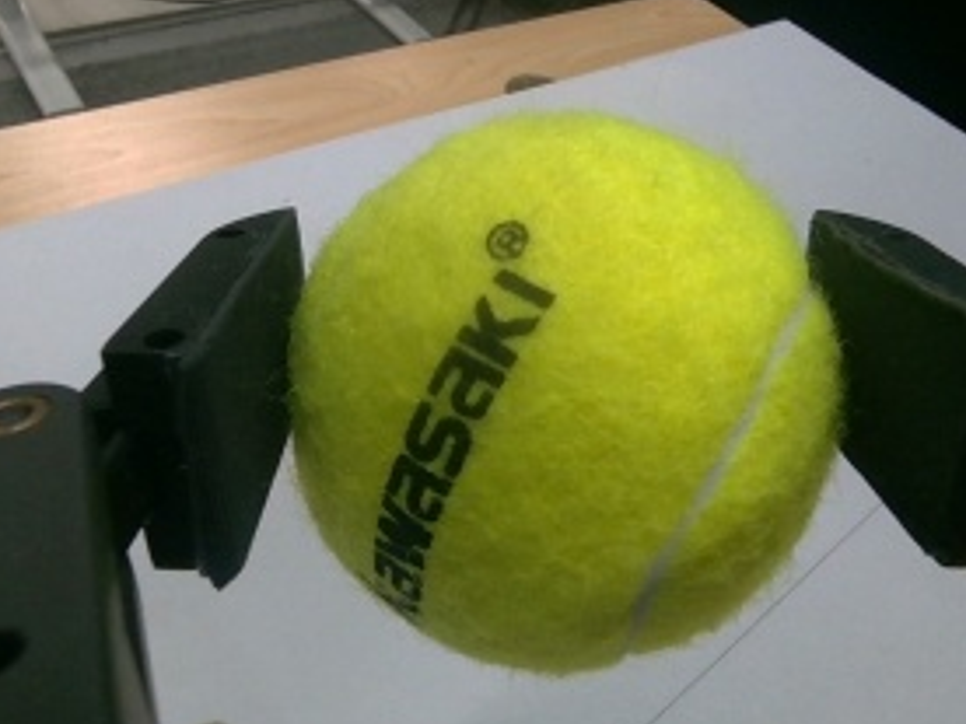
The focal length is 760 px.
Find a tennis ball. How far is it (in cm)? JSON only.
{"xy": [561, 362], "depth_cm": 6.1}
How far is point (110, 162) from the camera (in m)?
0.389
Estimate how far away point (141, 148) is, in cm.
40.1
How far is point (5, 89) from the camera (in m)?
1.437
